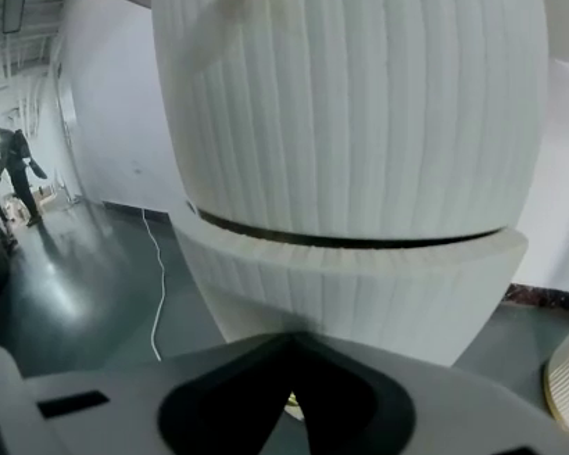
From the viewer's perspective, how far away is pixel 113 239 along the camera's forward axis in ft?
3.823

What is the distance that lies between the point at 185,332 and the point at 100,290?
563 millimetres

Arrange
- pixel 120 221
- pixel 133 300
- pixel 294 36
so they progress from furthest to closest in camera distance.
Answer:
pixel 120 221
pixel 133 300
pixel 294 36

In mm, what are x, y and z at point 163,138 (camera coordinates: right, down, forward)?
(-635, -467, 957)

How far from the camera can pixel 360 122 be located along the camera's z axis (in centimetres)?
7.2

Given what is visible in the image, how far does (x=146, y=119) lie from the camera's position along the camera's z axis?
0.959 metres

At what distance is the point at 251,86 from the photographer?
7.8cm

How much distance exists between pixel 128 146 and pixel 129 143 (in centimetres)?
3.7

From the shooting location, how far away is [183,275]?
0.808 m

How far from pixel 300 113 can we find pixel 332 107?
1.3 cm

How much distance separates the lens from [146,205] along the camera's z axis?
1.379m

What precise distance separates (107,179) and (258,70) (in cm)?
221.8

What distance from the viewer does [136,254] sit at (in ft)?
3.209

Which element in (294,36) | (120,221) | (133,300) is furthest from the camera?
(120,221)

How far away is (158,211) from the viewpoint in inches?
51.70

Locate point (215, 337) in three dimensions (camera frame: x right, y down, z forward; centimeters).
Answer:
(-20.2, 32.2, 55.2)

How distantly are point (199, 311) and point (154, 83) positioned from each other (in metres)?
1.057

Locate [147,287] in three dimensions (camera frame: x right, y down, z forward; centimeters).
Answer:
(-56.4, 24.7, 75.6)

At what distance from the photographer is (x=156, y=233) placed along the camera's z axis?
3.806ft

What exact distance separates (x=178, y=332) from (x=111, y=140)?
1523 millimetres

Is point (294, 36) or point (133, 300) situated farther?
point (133, 300)
